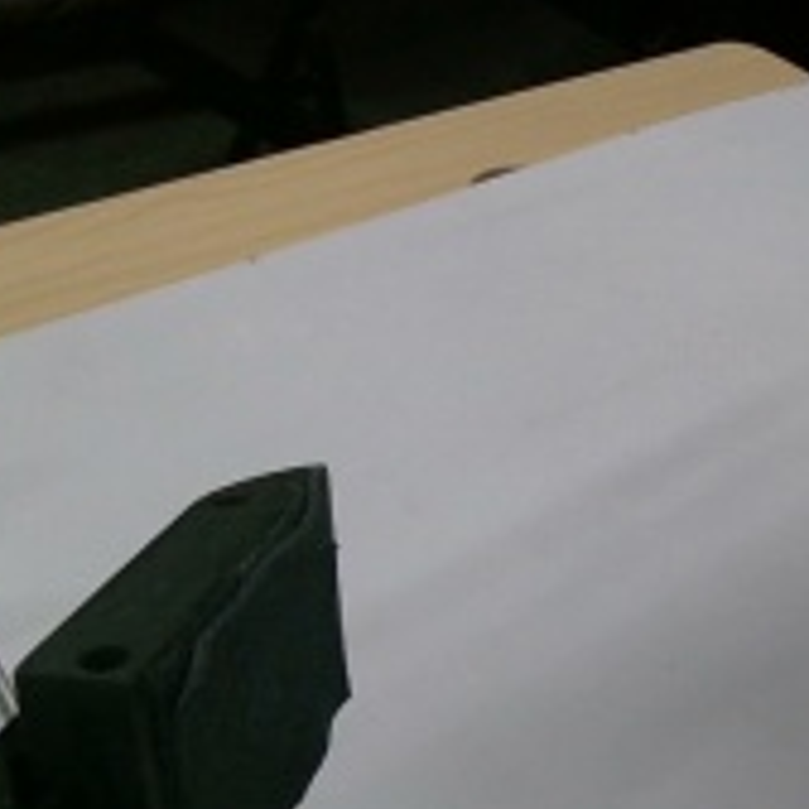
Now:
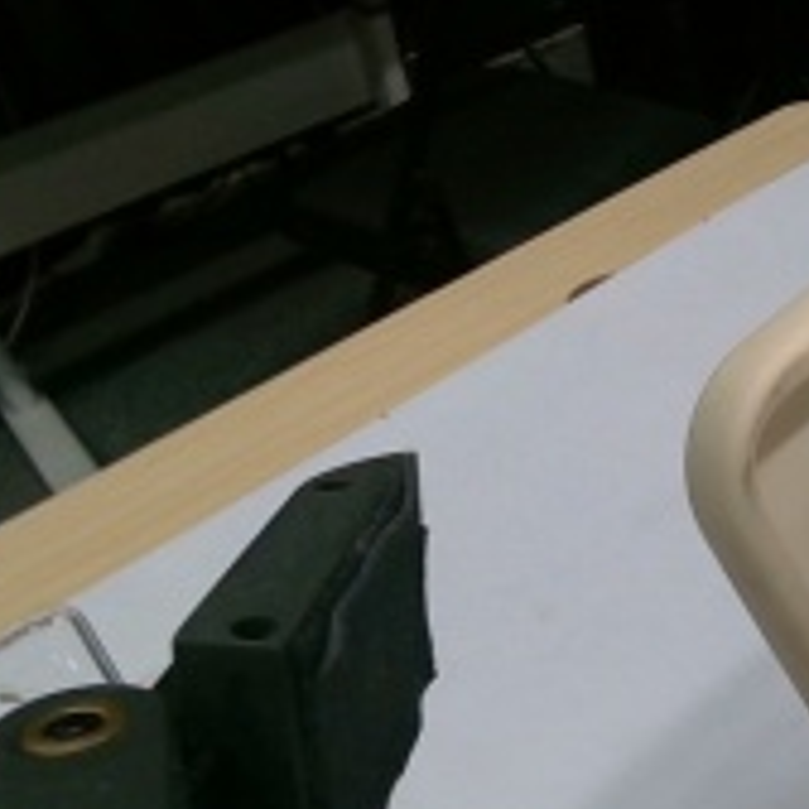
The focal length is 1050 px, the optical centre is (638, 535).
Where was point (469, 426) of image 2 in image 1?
[355, 285]
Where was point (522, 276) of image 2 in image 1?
[423, 147]
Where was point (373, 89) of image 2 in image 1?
out of view
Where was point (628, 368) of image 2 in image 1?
[533, 264]
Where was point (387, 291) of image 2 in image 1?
[249, 146]
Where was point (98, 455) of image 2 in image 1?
out of view
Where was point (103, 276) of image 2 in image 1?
out of view
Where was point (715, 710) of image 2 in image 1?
[588, 635]
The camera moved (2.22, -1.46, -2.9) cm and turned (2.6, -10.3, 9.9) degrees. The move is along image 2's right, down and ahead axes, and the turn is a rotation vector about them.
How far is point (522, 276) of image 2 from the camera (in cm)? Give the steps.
In image 1: (423, 147)
Lens distortion: small
With the camera's turn undone = (423, 147) rotated by (-2.6, 10.3, -9.9) degrees = (559, 234)
Disparity in y = 234 - 276 = -42 px
Pixels from centre = 234 - 535 = -301 px
Depth = (focal length · move down - pixels from centre · move ahead) / disparity = (1050 · (-1.46) - (-301) · (-2.9)) / (-42) = (-1533 - 872.9) / (-42) = -2405.9 / (-42) = 57.3 cm
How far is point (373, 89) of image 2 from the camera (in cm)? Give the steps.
In image 1: out of view, so can't triangulate
Estimated depth ≈ 171.7 cm
